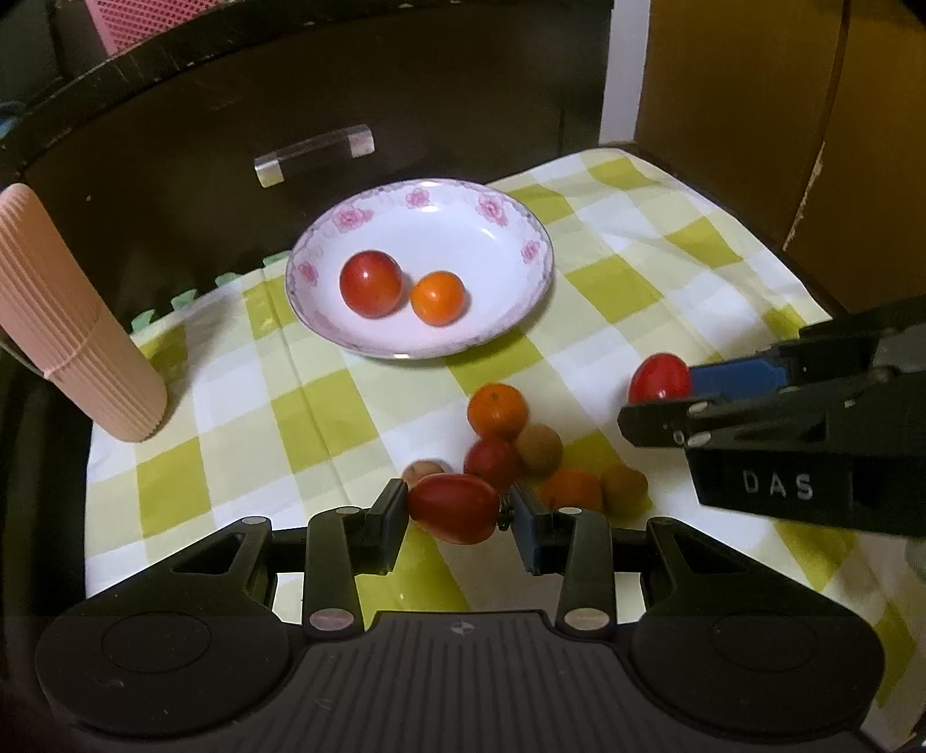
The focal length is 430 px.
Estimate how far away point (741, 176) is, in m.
0.627
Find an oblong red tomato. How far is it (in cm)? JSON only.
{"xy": [455, 507], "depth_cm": 14.3}
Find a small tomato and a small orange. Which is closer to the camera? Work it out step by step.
Small tomato: pixel (491, 462), depth ≈ 21.5 cm
Small orange: pixel (438, 297), depth ≈ 26.4 cm
Depths: 21.5 < 26.4
Closer: small tomato
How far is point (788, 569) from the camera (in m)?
0.185
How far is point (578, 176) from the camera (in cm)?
37.7
